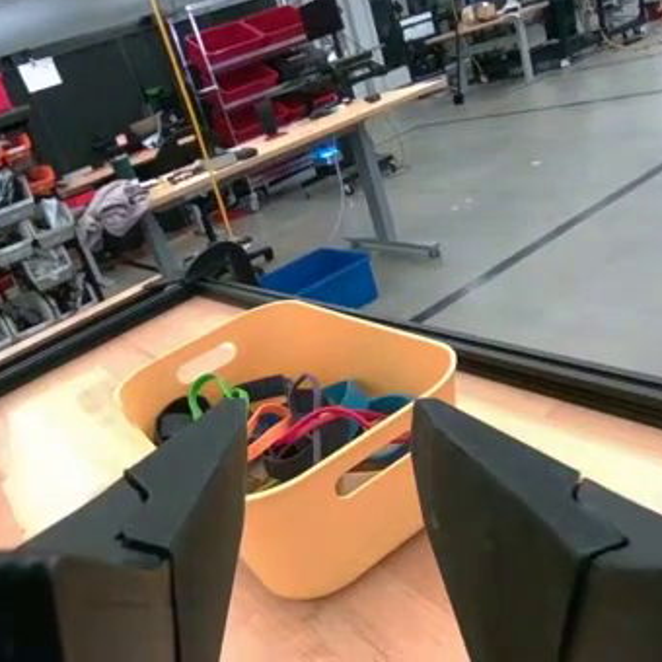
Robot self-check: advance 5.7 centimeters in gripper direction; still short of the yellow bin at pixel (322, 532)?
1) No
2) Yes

2

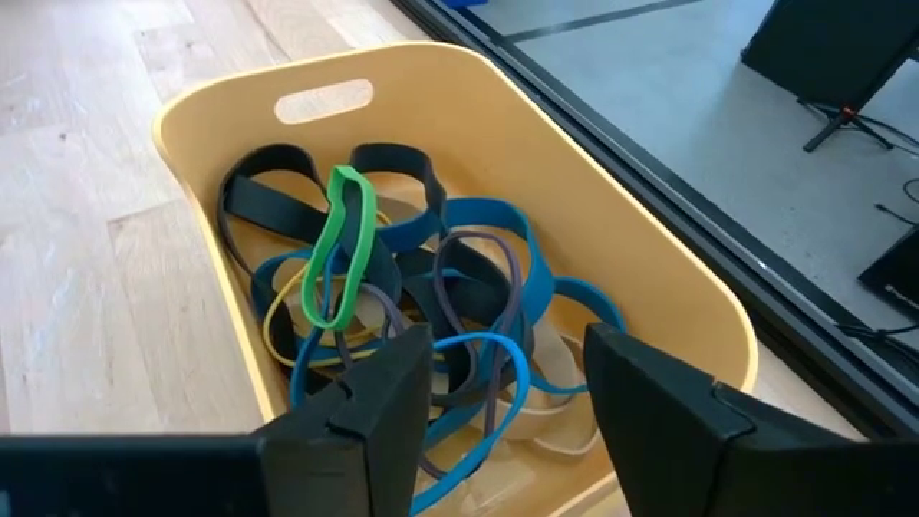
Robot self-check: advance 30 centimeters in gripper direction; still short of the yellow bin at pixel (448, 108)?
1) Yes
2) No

2

